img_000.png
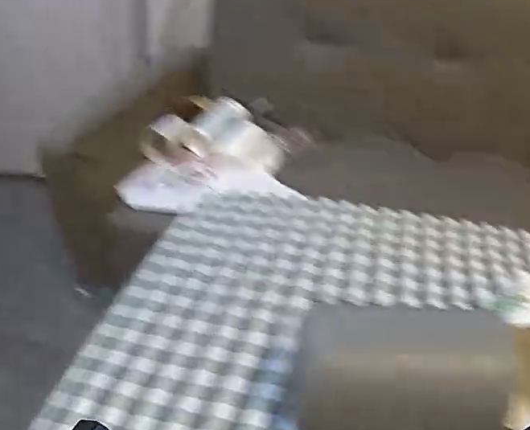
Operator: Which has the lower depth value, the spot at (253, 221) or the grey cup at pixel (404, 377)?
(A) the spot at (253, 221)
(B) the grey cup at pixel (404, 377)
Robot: (B) the grey cup at pixel (404, 377)
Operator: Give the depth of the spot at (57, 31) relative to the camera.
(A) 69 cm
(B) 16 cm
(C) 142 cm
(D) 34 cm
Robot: (C) 142 cm
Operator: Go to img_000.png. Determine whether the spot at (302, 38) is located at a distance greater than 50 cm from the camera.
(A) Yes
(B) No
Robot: (A) Yes
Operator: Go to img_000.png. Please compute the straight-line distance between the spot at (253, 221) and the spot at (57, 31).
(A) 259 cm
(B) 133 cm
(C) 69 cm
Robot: (B) 133 cm
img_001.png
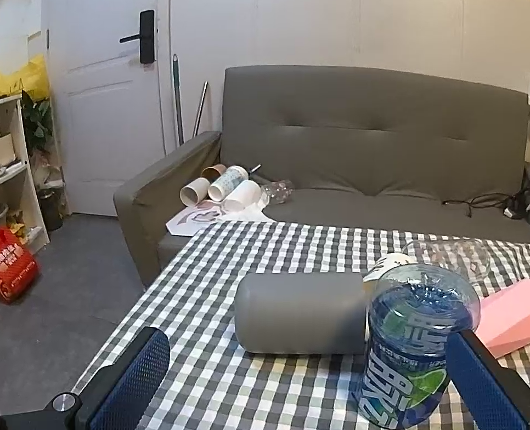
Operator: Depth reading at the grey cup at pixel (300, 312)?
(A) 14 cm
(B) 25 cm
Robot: (B) 25 cm
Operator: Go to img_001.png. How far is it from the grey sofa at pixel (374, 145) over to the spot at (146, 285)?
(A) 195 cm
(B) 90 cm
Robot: (B) 90 cm
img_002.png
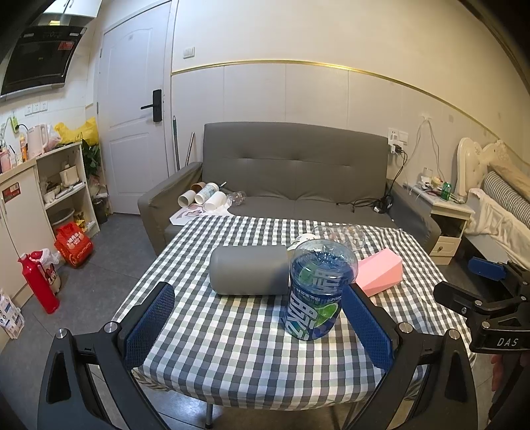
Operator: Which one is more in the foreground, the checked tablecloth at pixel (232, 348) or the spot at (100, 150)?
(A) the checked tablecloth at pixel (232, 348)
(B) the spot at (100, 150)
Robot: (A) the checked tablecloth at pixel (232, 348)
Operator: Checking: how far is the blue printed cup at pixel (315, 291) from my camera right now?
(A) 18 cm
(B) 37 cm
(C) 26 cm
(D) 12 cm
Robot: (A) 18 cm
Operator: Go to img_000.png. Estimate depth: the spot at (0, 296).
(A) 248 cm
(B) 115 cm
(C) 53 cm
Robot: (B) 115 cm
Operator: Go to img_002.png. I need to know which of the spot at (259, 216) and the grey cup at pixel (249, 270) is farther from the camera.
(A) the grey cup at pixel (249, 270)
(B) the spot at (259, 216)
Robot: (B) the spot at (259, 216)
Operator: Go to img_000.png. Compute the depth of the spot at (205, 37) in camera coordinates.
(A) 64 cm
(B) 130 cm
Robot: (B) 130 cm
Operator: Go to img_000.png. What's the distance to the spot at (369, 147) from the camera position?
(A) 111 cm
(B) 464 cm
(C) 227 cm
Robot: (A) 111 cm
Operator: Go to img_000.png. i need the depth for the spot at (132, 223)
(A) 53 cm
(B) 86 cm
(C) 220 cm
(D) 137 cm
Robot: (B) 86 cm
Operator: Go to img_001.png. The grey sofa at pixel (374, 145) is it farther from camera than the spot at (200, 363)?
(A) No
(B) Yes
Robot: (B) Yes
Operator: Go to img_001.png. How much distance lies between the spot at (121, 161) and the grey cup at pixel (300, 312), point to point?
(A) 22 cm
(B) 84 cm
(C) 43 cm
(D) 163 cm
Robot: (D) 163 cm
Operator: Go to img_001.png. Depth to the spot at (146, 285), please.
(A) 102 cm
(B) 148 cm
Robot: (A) 102 cm
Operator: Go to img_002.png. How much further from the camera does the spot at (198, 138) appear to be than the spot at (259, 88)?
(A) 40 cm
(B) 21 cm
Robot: (B) 21 cm
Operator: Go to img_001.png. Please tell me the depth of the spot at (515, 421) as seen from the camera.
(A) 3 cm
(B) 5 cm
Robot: (B) 5 cm
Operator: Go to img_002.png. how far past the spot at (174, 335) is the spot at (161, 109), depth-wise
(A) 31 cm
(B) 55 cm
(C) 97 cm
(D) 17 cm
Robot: (C) 97 cm
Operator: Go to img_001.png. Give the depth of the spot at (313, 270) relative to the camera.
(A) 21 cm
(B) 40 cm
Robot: (B) 40 cm
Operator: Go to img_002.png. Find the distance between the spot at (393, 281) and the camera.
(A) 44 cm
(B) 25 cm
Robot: (B) 25 cm
